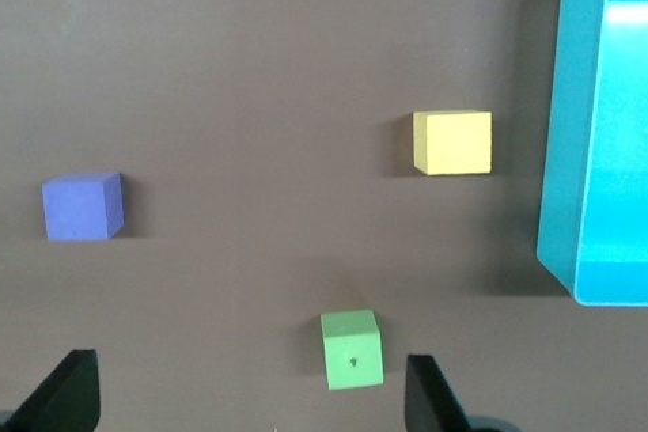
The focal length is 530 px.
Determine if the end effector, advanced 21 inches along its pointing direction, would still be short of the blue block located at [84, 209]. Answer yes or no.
no
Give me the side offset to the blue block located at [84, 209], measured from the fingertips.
About 19.3 centimetres to the left, I think.
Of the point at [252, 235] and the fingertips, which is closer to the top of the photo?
The point at [252, 235] is closer to the top edge than the fingertips.
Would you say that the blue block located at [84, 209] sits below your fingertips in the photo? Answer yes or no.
No.
